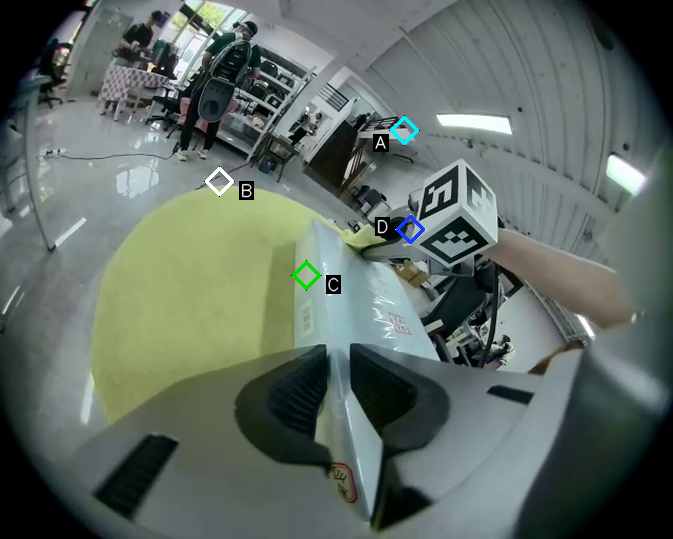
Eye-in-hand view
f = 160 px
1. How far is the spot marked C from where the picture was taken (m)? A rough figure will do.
0.18 m
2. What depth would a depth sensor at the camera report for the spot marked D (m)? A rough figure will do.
0.20 m
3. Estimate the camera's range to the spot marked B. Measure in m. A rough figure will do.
1.42 m
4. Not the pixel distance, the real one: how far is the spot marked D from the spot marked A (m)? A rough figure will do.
5.21 m
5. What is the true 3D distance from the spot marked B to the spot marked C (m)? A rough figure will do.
2.03 m
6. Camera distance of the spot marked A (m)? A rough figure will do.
3.34 m
